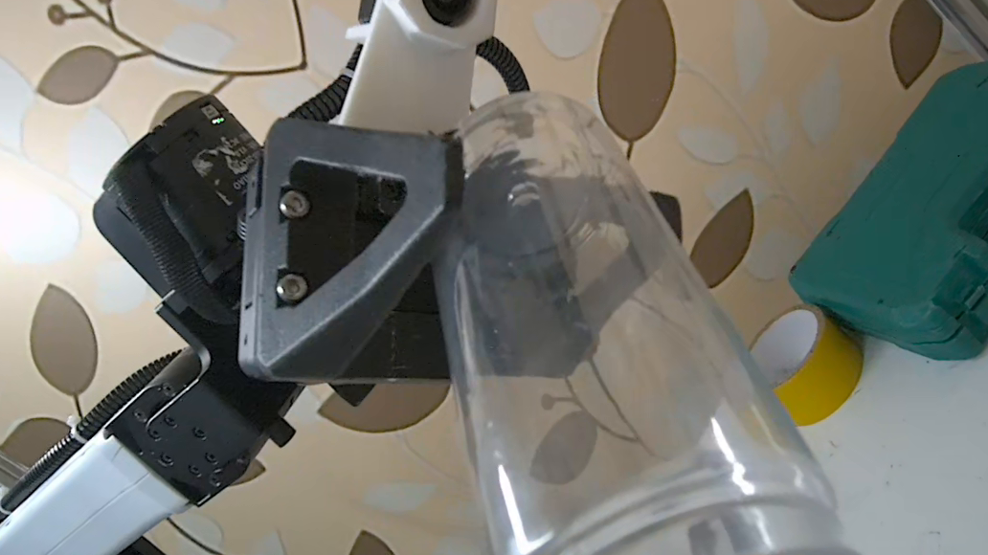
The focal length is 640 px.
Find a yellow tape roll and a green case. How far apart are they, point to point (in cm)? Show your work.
Yellow tape roll: at (810, 356), depth ≈ 51.3 cm
Green case: at (919, 260), depth ≈ 46.8 cm
Offset across the image ≈ 9.0 cm
Depth offset = 51.3 - 46.8 = 4.5 cm
Straight-line distance = √(offset across the image² + depth offset²) = √(9.0² + 4.5²) = 10.1 cm
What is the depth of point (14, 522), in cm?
33.7
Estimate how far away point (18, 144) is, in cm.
67.1
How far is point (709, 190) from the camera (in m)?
0.69
